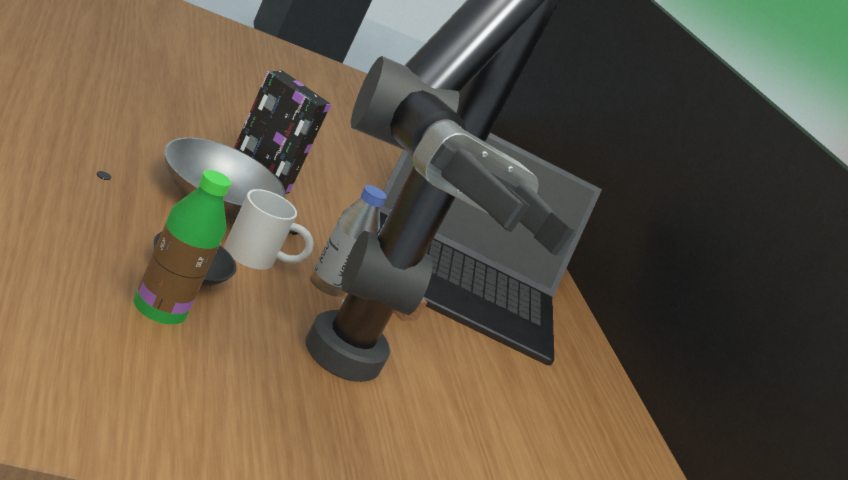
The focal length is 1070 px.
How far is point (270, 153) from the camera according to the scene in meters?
1.533

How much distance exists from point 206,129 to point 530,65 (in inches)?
32.39

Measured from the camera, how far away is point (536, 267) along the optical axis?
65.78 inches

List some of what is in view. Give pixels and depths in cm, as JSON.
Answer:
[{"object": "bowl", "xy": [223, 161], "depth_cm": 150.5}, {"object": "box", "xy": [282, 126], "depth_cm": 151.6}]

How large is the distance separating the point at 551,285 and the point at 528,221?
0.782 m

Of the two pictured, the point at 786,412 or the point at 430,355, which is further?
the point at 430,355

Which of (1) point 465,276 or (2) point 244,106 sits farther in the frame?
(2) point 244,106

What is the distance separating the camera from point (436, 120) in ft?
3.154

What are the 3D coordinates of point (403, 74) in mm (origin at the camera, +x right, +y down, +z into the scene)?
(-19, -153, 995)

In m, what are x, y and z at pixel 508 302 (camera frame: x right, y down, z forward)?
(0.124, 0.092, 1.575)

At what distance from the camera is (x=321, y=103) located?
1500 mm

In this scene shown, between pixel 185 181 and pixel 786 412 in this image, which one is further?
pixel 185 181

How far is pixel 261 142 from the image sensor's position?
153.7cm

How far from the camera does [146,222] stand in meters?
1.318

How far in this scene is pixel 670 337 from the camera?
1.517 m

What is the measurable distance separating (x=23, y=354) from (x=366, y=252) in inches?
14.40

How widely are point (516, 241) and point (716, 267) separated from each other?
326 millimetres

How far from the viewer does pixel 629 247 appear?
5.513 feet
